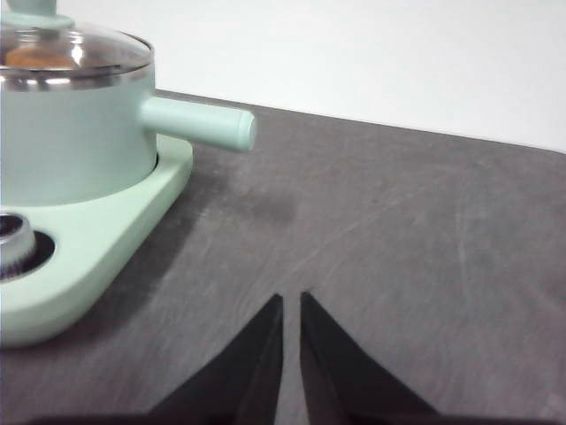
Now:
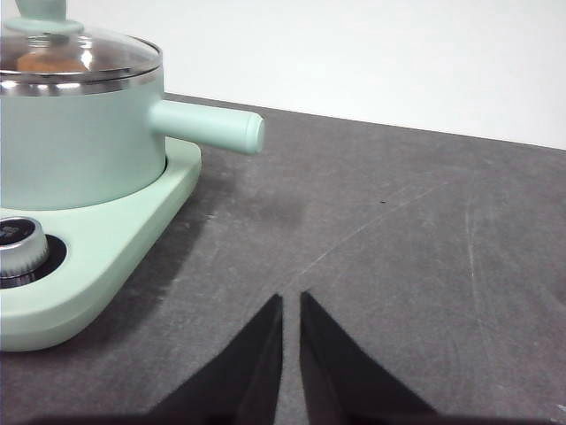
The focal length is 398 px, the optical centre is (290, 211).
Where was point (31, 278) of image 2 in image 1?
[18, 275]
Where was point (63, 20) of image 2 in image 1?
[53, 15]
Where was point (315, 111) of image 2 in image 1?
[308, 110]
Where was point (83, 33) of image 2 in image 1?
[74, 28]
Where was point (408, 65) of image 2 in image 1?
[400, 66]
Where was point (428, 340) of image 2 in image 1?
[418, 336]
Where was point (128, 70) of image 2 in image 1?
[119, 66]
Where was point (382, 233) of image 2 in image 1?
[374, 231]
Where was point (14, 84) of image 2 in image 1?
[3, 79]
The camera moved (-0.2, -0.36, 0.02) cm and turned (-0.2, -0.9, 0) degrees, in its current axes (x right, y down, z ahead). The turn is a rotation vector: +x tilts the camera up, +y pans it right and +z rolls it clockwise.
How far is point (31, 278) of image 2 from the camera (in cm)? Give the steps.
In image 1: (18, 275)
Lens distortion: small
Without the rotation = (18, 275) rotated by (0.2, 0.9, 0) degrees = (27, 273)
Shift in y = 273 - 278 = -5 px, too small to triangulate
Depth by eye ≈ 21.9 cm
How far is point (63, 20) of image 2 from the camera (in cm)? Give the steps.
In image 1: (53, 15)
Lens distortion: small
Without the rotation = (53, 15) rotated by (0.2, 0.9, 0) degrees = (61, 15)
Shift in y = 15 - 20 = -5 px, too small to triangulate
Depth by eye ≈ 28.2 cm
